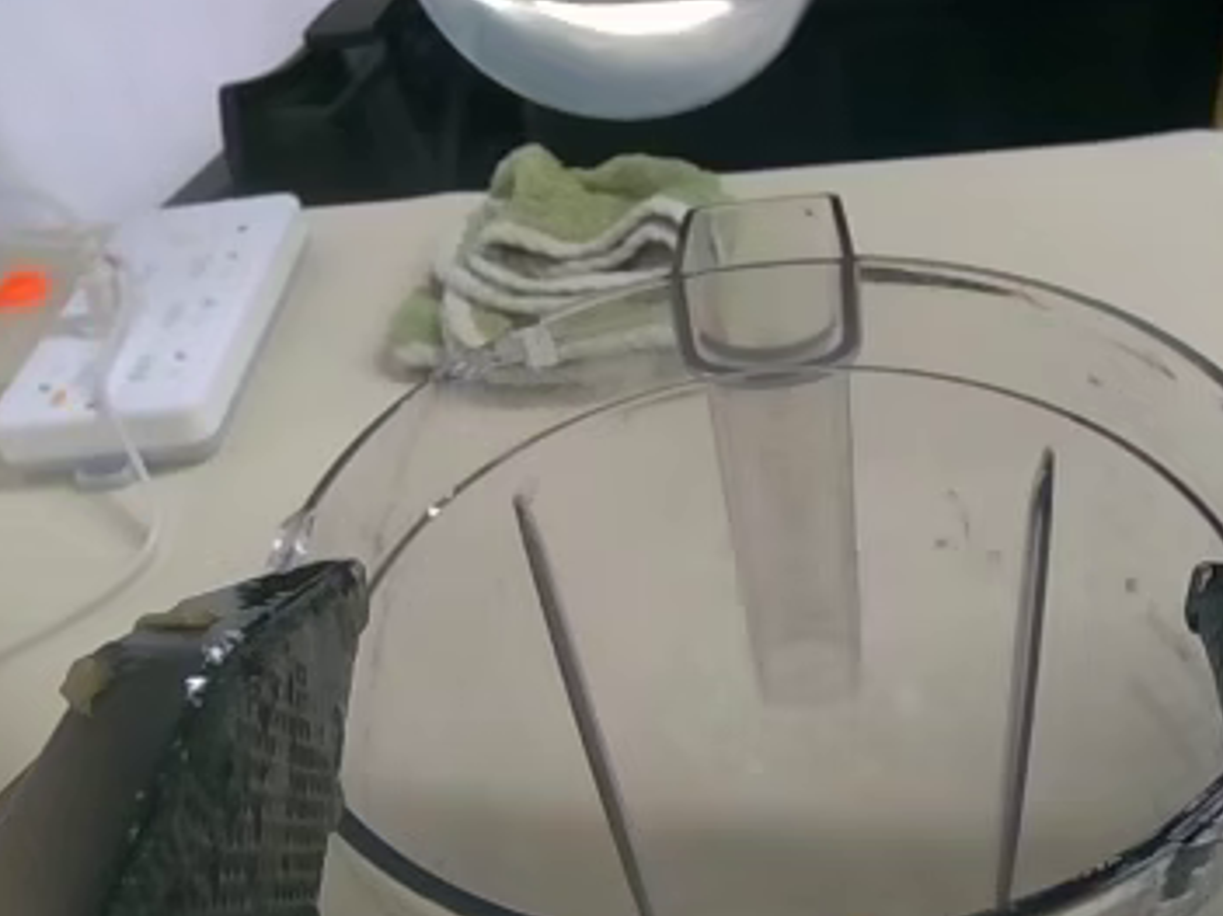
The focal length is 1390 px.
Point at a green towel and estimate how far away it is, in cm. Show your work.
Position in the image: (562, 235)
Endpoints: (425, 282), (699, 169)
Apparent span = sqrt((699 - 425)^2 + (282 - 169)^2) = 296 px
Real span ≈ 13.7 cm
Depth = focal length * real span / apparent span = 1390 * 13.7 / 296 = 64.3 cm
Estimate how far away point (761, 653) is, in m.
0.25
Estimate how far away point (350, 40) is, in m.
1.10
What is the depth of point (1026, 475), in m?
0.21
